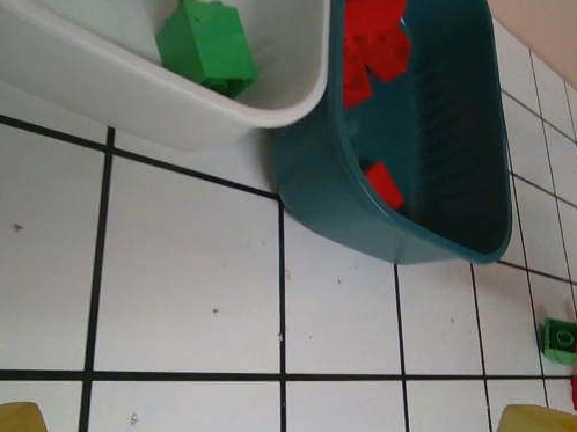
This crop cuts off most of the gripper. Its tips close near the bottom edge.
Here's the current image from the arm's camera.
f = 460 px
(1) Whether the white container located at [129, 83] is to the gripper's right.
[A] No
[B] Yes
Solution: A
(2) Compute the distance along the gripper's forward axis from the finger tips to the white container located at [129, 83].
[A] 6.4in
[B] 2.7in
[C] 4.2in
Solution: C
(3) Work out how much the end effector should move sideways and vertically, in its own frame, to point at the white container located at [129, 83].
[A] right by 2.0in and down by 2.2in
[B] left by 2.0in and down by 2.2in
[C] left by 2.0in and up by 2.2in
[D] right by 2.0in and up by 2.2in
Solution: C
